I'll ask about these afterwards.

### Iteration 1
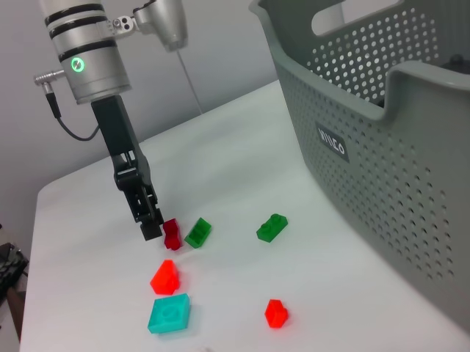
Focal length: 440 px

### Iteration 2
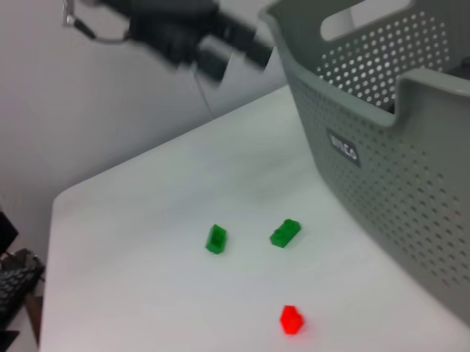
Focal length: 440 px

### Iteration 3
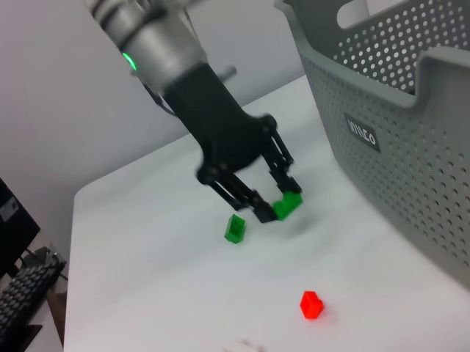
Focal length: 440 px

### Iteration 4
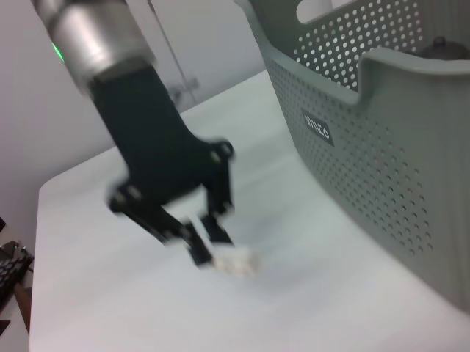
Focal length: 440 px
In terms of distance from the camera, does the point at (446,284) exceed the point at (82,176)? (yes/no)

no

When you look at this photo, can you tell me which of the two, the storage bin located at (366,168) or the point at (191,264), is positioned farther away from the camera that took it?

the point at (191,264)

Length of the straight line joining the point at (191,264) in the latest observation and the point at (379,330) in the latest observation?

20.3 centimetres

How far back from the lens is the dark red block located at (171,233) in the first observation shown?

49.0 centimetres

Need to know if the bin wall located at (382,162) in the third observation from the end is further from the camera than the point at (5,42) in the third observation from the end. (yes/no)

no

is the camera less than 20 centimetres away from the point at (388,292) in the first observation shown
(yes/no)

no

